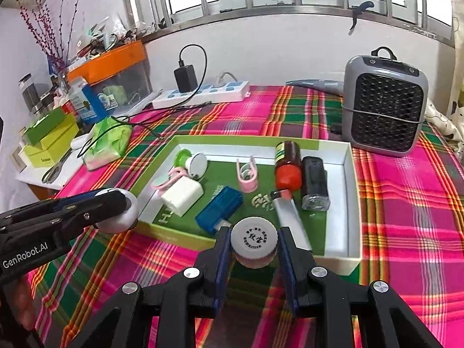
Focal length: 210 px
[request] If a depth cutoff kept only the closer of the white cap at <254, 237> and the red cap at <288, 175>, would the white cap at <254, 237> be cut out?
[reply] No
[request] After applying np.flipud to the image, which would appear lower, the white cap at <254, 237> or the red cap at <288, 175>?
[reply] The red cap
[request] Suppose a laser rangefinder on the camera measures both. Which reflection returns later, the red cap at <288, 175> or the white cap at <254, 237>?
[reply] The red cap
